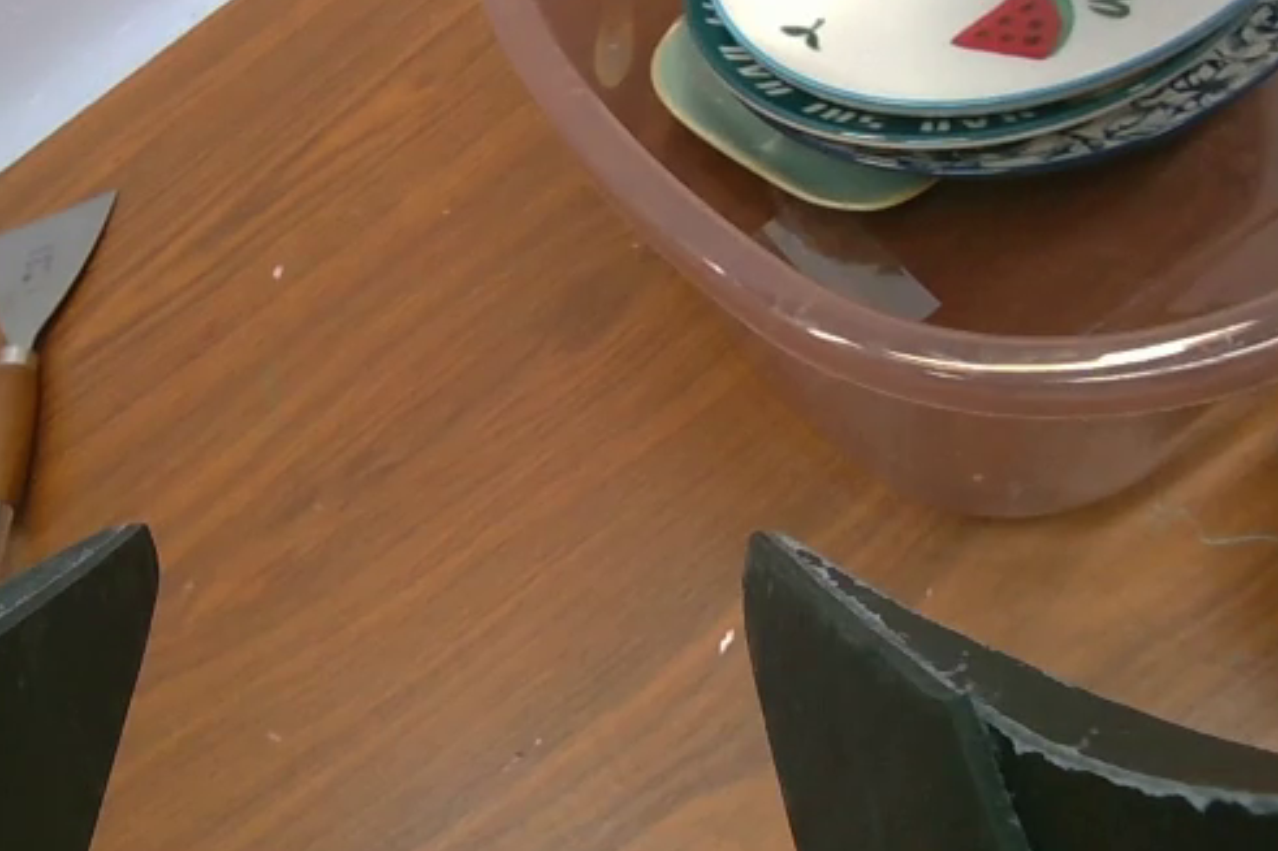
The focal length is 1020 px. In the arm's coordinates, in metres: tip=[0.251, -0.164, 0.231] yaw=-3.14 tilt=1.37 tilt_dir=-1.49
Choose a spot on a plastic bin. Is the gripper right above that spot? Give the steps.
Plastic bin: at (1008, 342)
Going straight down, the gripper lands at: (708, 776)
Offset right in the picture ~ 0.091 m
Offset up in the picture ~ 0.052 m
Picture right, in the arm's axes = (cos(yaw), sin(yaw)) = (cos(-3.14), sin(-3.14)) = (-1.000, -0.002)
Picture up, in the arm's axes = (-sin(yaw), cos(yaw)) = (0.002, -1.000)
Move = offset right * picture right + offset up * picture up = 0.091 * (-1.000, -0.002) + 0.052 * (0.002, -1.000) = (-0.091, -0.052) m
Goal = tip + move = (0.251, -0.164) + (-0.091, -0.052) = (0.160, -0.216) m
Distance to move = sqrt((-0.091)**2 + (-0.052)**2) = 0.105 m
Lined up (within 0.02 m)? 0.105 >= 0.02, so no
